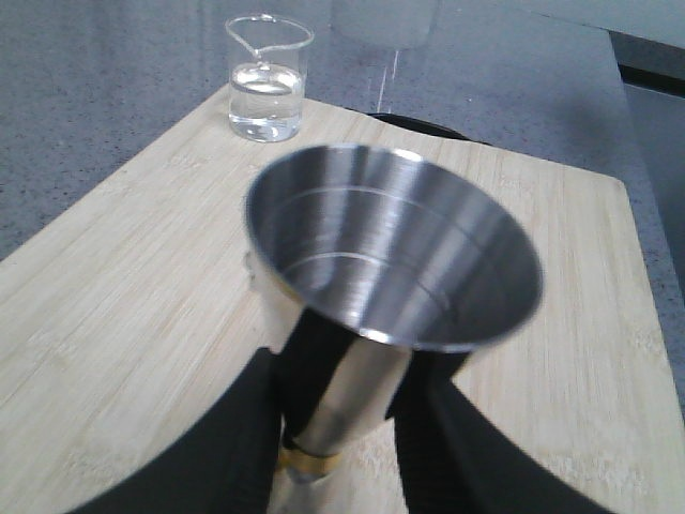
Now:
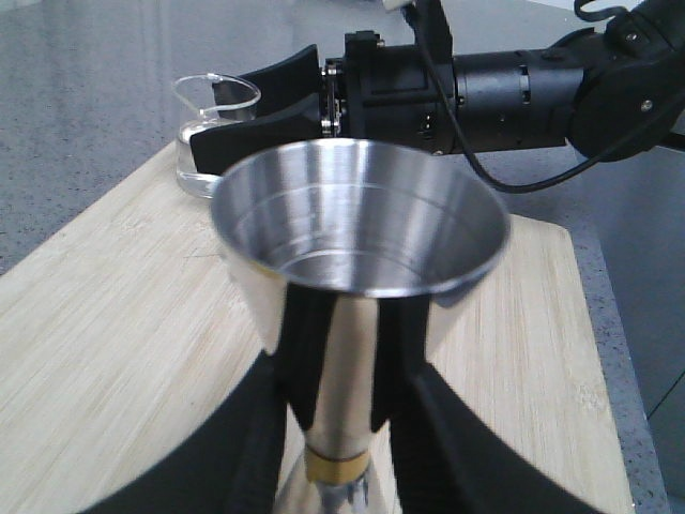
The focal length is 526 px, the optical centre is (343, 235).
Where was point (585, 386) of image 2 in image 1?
[641, 331]
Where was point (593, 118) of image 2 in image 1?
moved
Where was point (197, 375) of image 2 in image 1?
[257, 304]
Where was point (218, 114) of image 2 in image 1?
[272, 54]
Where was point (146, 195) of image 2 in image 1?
[200, 138]
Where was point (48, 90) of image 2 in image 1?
[100, 38]
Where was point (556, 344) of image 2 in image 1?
[611, 291]
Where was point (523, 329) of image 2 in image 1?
[578, 275]
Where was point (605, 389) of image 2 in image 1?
[661, 335]
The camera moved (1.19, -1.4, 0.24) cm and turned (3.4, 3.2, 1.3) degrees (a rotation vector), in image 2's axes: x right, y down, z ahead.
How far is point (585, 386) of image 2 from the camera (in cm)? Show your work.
In image 1: (641, 331)
Lens distortion: small
Without the rotation = (641, 331) rotated by (-3.4, -3.2, -1.3) degrees = (609, 354)
Parallax in y = 354 - 386 = -32 px
Pixels from centre = 354 - 235 = 119 px
Depth = (focal length · move down - pixels from centre · move ahead) / parallax = (526 · (-1.4) - 119 · 0.24) / (-32) = (-736.4 - 28.56) / (-32) = -764.96 / (-32) = 23.9 cm
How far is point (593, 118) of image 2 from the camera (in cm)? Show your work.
In image 1: it moved, so can't triangulate
Estimated depth ≈ 28.8 cm
